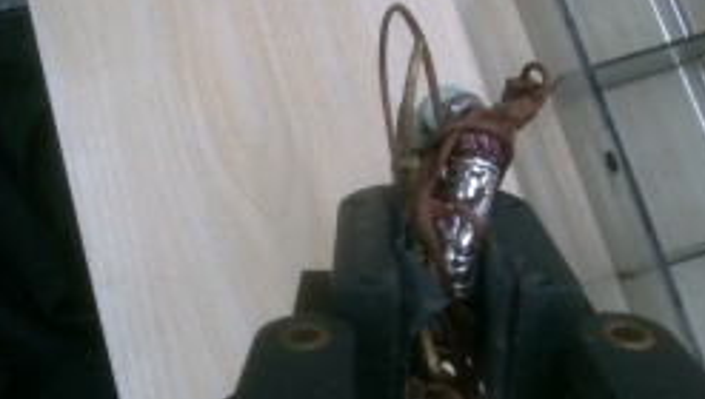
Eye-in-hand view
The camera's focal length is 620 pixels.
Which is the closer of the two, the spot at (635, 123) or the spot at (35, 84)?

the spot at (635, 123)

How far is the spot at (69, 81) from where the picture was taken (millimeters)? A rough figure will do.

approximately 212 mm

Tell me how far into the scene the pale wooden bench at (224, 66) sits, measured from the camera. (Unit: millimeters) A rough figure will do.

approximately 209 mm

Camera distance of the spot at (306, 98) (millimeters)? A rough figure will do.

approximately 206 mm

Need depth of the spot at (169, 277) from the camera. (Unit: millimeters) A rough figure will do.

approximately 199 mm

